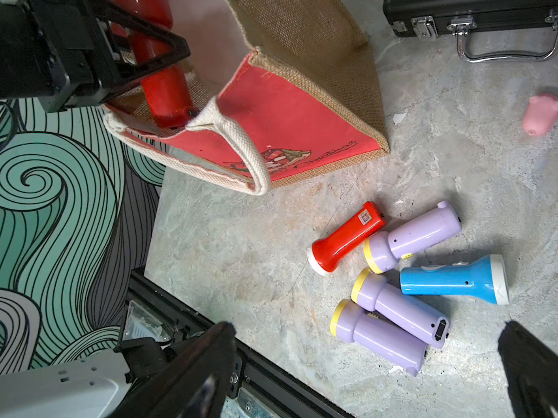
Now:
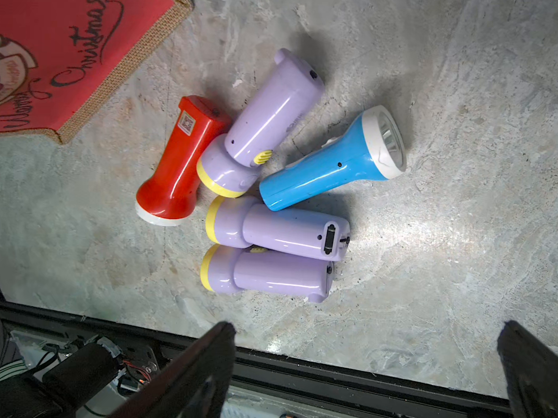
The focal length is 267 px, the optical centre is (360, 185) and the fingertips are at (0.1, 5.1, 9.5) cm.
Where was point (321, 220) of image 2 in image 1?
[435, 313]
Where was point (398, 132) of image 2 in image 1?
[507, 274]
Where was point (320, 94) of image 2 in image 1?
[459, 231]
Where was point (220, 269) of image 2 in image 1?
[347, 320]
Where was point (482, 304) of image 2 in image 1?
out of view
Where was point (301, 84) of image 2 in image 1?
[453, 223]
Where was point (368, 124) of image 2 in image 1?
[495, 265]
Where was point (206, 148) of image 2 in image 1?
[370, 235]
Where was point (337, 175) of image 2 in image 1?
[461, 288]
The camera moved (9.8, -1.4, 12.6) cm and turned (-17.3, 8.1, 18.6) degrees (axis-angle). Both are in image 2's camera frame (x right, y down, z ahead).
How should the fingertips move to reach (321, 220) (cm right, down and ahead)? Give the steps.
In image 1: (435, 313)
Lens distortion: small
With the camera's turn undone = (435, 313) rotated by (17.3, -8.1, -18.6) degrees = (412, 202)
Parallax in x = 412 - 321 = 91 px
Pixels from centre = 412 - 360 = 52 px
Depth = (focal length · move right - pixels from centre · move ahead) / parallax = (267 · 9.8 - 52 · 12.6) / 91 = (2616.6 - 655.2) / 91 = 1961.4 / 91 = 21.6 cm
Right of the camera ≈ -3.2 cm
Down from the camera ≈ 2.6 cm
Offset = (right, down, depth) - fingertips = (-3.2, 2.6, 21.6) - (0.1, 5.1, 9.5) = (-3.3, -2.5, 12.1) cm
Would the fingertips close on that exact spot? no
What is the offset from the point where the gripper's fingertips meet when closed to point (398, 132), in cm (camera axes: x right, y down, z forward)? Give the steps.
In image 1: (507, 274)
Lens distortion: small
With the camera's turn undone = (507, 274) rotated by (17.3, -8.1, -18.6) degrees = (464, 148)
Parallax in x = 464 - 398 = 66 px
Pixels from centre = 464 - 360 = 104 px
Depth = (focal length · move right - pixels from centre · move ahead) / parallax = (267 · 9.8 - 104 · 12.6) / 66 = (2616.6 - 1310.4) / 66 = 1306.2 / 66 = 19.8 cm
Right of the camera ≈ 2.8 cm
Down from the camera ≈ -3.7 cm
Offset = (right, down, depth) - fingertips = (2.8, -3.7, 19.8) - (0.1, 5.1, 9.5) = (2.7, -8.8, 10.3) cm
Would the fingertips close on that exact spot? no
